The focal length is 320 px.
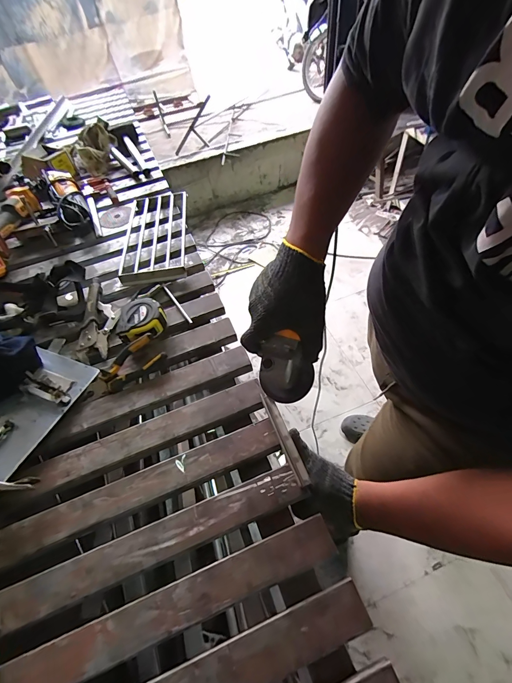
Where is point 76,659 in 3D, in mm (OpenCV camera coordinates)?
(-205, 361, 361)

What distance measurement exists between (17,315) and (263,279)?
1.740 feet

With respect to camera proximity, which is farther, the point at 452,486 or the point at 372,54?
the point at 452,486

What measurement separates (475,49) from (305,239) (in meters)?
0.232

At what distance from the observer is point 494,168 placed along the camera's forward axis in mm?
235

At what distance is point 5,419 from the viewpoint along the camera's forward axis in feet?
1.732

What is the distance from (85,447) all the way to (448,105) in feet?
1.960

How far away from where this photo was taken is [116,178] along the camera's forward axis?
1.002m

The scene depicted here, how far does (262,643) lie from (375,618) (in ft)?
2.974

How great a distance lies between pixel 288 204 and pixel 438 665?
7.493 feet

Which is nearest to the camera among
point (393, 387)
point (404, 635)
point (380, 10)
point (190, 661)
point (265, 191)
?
point (380, 10)

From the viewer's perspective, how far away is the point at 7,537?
439mm

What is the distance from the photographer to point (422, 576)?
1052 millimetres

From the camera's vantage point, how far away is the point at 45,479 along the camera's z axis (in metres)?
0.478

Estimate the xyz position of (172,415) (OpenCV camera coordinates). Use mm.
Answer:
(-138, 123, 527)

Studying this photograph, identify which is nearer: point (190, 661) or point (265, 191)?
point (190, 661)

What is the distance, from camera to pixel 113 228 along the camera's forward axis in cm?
86.1

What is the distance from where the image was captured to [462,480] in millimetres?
381

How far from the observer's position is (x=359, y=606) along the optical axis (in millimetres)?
366

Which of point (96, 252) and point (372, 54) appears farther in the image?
point (96, 252)

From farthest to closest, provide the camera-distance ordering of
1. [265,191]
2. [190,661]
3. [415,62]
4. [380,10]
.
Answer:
[265,191] → [190,661] → [380,10] → [415,62]

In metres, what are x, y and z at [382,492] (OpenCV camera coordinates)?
(0.177, 0.212, 0.446)

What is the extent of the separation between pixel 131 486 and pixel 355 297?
155.3 centimetres
